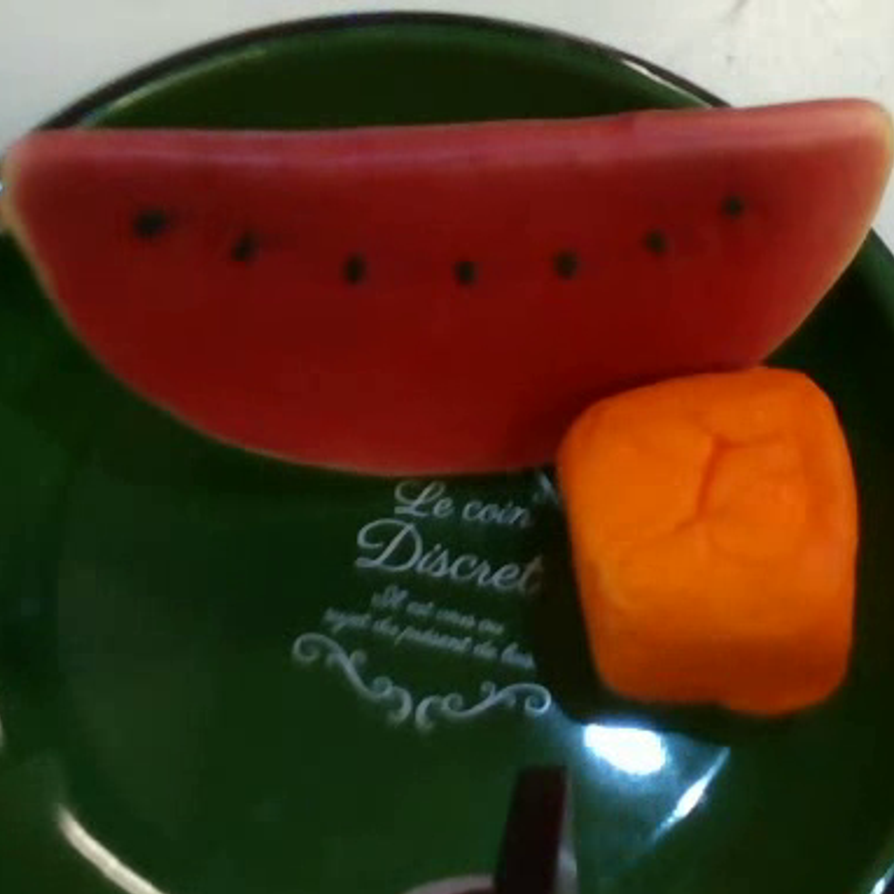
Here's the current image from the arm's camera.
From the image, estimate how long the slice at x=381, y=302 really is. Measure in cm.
around 13.9 centimeters

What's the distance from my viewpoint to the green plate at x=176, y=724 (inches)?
around 11.1 inches

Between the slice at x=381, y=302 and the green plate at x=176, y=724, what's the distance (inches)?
around 3.8 inches

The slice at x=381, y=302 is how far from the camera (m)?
around 0.251 meters

